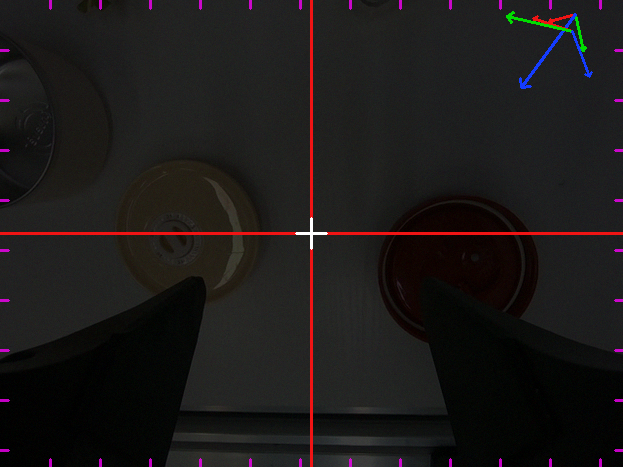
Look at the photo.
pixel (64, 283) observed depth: 12.6 inches.
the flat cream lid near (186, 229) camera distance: 11.6 inches.
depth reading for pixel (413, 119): 11.0 inches.
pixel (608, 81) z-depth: 10.5 inches.
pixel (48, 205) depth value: 12.2 inches.
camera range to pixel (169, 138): 11.5 inches.
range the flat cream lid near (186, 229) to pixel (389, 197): 6.2 inches.
